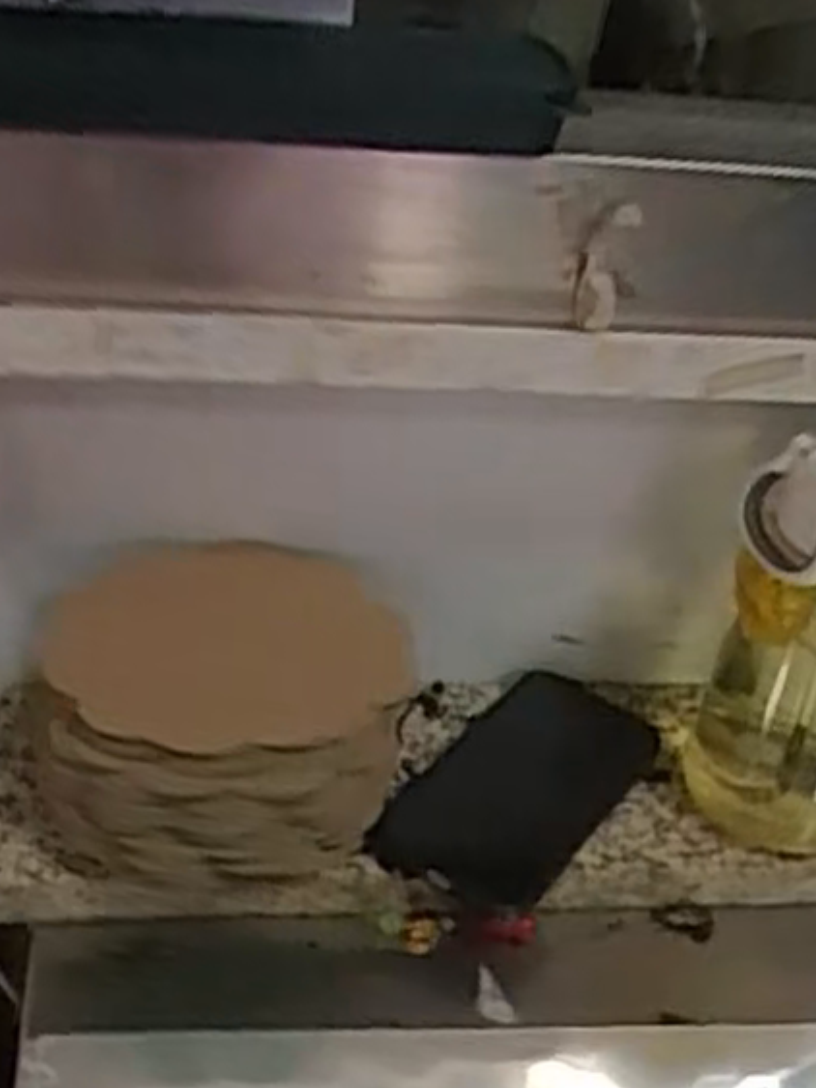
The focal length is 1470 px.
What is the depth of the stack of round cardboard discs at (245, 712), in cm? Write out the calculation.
Edges: (25, 693), (415, 693)
True size ≈ 15.9 cm
Apparent size = 415 - 25 = 390 px
Distance from the camera = focal length * true size / apparent size = 1470 * 15.9 / 390 = 59.9 cm
